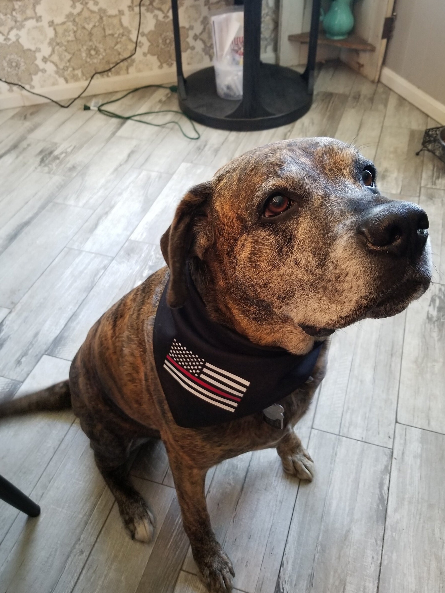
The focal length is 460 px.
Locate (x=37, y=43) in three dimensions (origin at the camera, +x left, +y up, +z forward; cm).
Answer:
(146, 200, 362)

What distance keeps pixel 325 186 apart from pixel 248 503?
1121 millimetres

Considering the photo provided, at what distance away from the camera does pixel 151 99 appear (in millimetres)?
3861

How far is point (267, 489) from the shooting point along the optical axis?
163 cm

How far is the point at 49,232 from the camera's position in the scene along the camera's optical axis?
268 cm

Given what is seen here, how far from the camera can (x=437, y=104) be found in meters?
3.40

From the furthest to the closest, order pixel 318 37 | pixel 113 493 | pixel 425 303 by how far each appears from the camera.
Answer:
pixel 318 37, pixel 425 303, pixel 113 493

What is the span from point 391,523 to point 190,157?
2.53 m

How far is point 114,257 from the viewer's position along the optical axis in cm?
252

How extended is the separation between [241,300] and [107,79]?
3.48 metres

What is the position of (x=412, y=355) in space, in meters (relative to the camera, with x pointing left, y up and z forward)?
(-0.84, -0.26, 2.01)

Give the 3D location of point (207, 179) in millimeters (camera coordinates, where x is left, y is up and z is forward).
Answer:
(101, 766, 2999)

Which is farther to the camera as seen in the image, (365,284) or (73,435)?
(73,435)

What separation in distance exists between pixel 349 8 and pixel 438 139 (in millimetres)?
1716

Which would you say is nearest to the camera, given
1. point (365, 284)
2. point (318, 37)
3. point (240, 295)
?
point (365, 284)

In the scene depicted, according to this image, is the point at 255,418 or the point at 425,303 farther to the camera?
the point at 425,303

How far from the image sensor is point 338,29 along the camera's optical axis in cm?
382

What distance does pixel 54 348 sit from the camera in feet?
6.87

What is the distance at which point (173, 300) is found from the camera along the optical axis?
1.11 metres

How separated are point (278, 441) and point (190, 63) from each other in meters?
3.74

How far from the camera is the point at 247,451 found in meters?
1.27

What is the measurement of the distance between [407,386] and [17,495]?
152 centimetres
